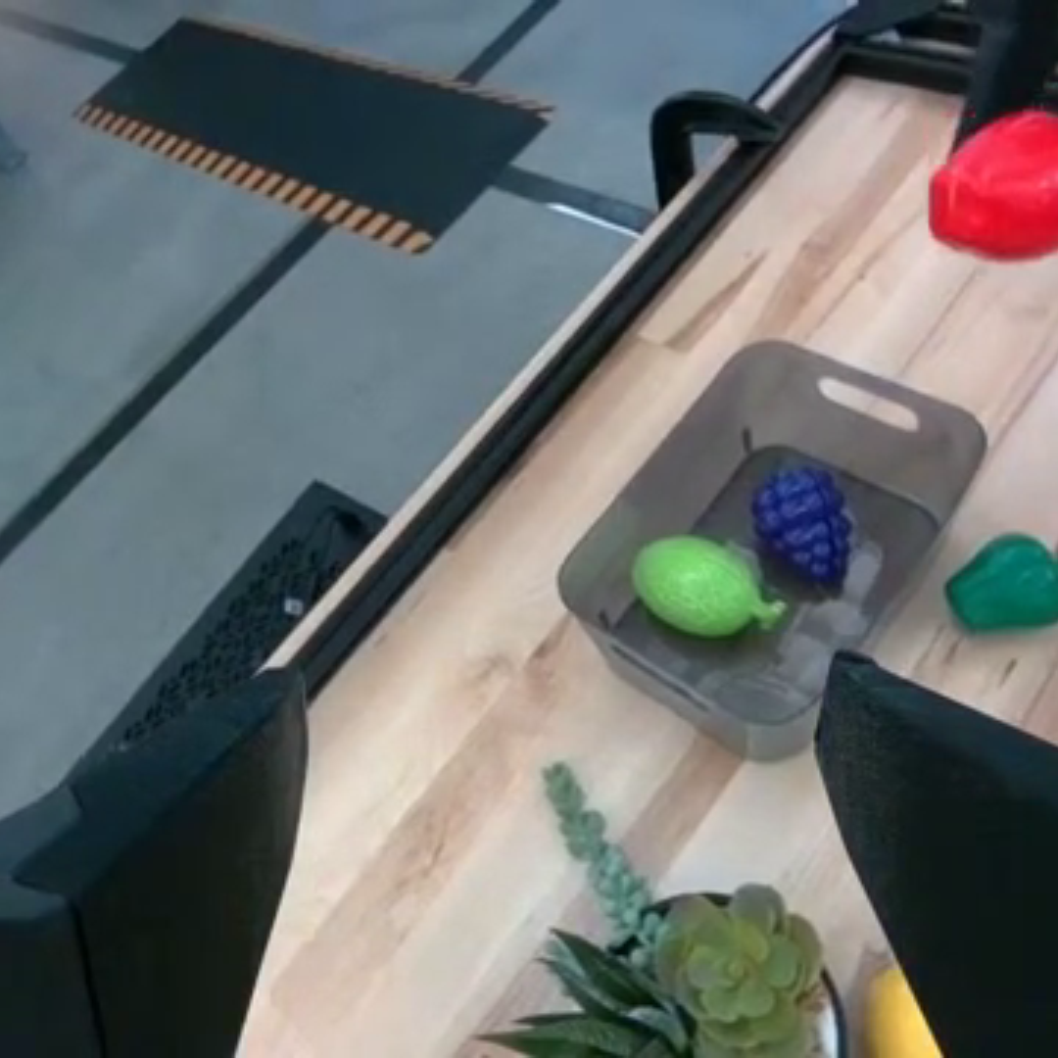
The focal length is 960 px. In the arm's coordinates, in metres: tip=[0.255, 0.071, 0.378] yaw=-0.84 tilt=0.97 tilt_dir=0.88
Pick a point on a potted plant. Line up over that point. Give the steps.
Potted plant: at (703, 985)
Spot straight below the gripper: below the image
Error right in the image ≈ 0.011 m
Error up in the image ≈ 0.021 m
Image right, in the arm's axes = (cos(yaw), sin(yaw)) = (cos(-0.84), sin(-0.84)) = (0.667, -0.745)
Image up, in the arm's axes = (-sin(yaw), cos(yaw)) = (0.745, 0.667)
Move = error right * image right + error up * image up = 0.011 * (0.667, -0.745) + 0.021 * (0.745, 0.667) = (0.023, 0.006) m
New position = tip + move = (0.255, 0.071) + (0.023, 0.006) = (0.278, 0.077) m
Length of the move = sqrt(0.023^2 + 0.006^2) = 0.024 m
Already lined up (within 0.02 m)? 0.024 >= 0.02, so no
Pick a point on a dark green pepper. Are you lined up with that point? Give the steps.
Dark green pepper: at (1009, 592)
Spot straight below the gripper: below the image
Error right in the image ≈ 0.179 m
Error up in the image ≈ 0.192 m
Image right, in the arm's axes = (cos(yaw), sin(yaw)) = (cos(-0.84), sin(-0.84)) = (0.667, -0.745)
Image up, in the arm's axes = (-sin(yaw), cos(yaw)) = (0.745, 0.667)
Move = error right * image right + error up * image up = 0.179 * (0.667, -0.745) + 0.192 * (0.745, 0.667) = (0.262, -0.005) m
New position = tip + move = (0.255, 0.071) + (0.262, -0.005) = (0.517, 0.066) m
Length of the move = sqrt(0.262^2 + (-0.005)^2) = 0.262 m
Lined up (within 0.02 m)? 0.262 >= 0.02, so no
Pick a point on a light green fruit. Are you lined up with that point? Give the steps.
Light green fruit: at (697, 583)
Spot straight below the gripper: below the image
Error right in the image ≈ 0.034 m
Error up in the image ≈ 0.216 m
Image right, in the arm's axes = (cos(yaw), sin(yaw)) = (cos(-0.84), sin(-0.84)) = (0.667, -0.745)
Image up, in the arm's axes = (-sin(yaw), cos(yaw)) = (0.745, 0.667)
Move = error right * image right + error up * image up = 0.034 * (0.667, -0.745) + 0.216 * (0.745, 0.667) = (0.184, 0.119) m
New position = tip + move = (0.255, 0.071) + (0.184, 0.119) = (0.439, 0.190) m
Length of the move = sqrt(0.184^2 + 0.119^2) = 0.219 m
Lined up (within 0.02 m)? 0.219 >= 0.02, so no
